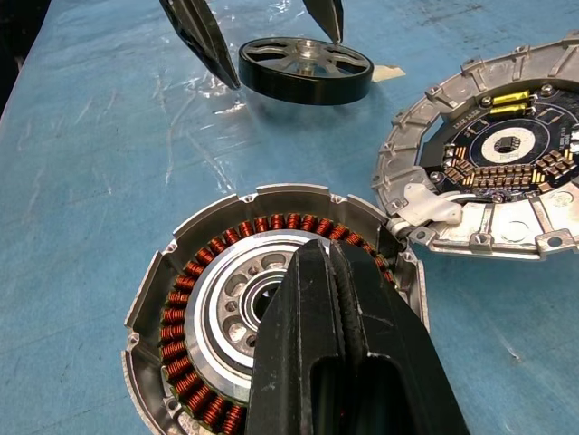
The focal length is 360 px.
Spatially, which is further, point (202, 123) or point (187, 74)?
point (187, 74)

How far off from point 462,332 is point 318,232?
0.064 m

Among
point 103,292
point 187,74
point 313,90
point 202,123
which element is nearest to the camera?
point 103,292

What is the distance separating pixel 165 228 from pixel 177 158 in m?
0.055

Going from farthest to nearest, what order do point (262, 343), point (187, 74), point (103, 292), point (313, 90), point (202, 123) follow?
1. point (187, 74)
2. point (202, 123)
3. point (313, 90)
4. point (103, 292)
5. point (262, 343)

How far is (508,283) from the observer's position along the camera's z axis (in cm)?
13.9

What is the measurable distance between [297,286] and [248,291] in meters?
0.052

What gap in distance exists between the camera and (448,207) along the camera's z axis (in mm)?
114

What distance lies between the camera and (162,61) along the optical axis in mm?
313

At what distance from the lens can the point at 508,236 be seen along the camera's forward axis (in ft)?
0.326

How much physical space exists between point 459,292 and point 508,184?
49 mm

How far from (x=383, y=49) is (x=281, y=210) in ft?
0.639

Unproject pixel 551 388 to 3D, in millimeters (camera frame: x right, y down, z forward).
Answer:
(87, 56, 116)

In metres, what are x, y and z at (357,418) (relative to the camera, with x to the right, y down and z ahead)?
(0.012, 0.034, 0.060)

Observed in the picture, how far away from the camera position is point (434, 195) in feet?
0.395

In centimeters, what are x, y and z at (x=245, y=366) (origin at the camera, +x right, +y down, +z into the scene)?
(-1.2, 4.4, 10.7)

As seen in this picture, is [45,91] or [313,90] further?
[45,91]

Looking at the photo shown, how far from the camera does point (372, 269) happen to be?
7.9 cm

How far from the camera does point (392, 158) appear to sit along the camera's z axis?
14.4 cm

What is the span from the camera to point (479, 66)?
0.143 m

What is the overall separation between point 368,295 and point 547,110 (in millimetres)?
103

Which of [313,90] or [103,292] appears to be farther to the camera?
[313,90]

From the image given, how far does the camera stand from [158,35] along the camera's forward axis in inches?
13.85
